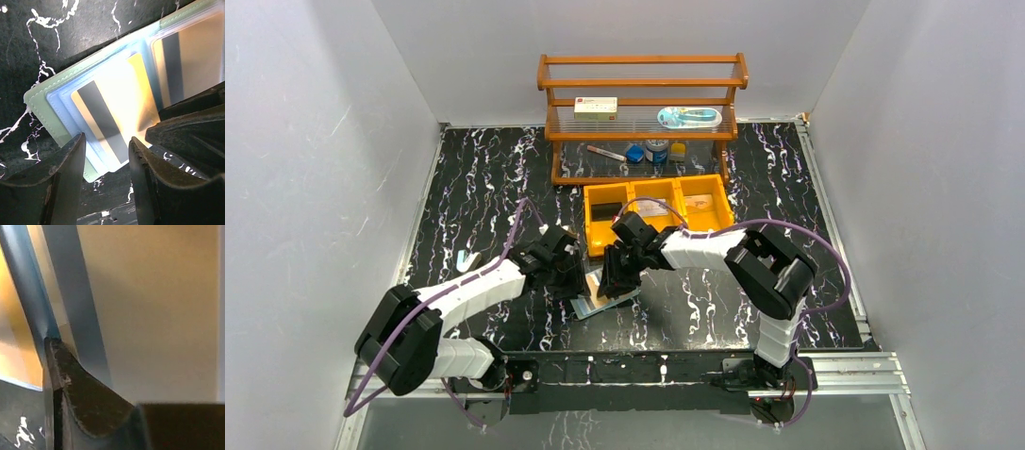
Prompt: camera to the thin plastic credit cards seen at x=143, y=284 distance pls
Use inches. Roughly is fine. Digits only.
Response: 4

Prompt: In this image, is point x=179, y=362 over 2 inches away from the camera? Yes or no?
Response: Yes

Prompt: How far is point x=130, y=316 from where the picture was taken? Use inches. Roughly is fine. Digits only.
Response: 5

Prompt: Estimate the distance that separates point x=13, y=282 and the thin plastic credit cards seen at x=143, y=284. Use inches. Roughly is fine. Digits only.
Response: 2

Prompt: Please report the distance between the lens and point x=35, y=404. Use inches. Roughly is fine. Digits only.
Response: 8

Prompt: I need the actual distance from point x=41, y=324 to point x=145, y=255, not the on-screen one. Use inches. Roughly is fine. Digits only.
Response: 2

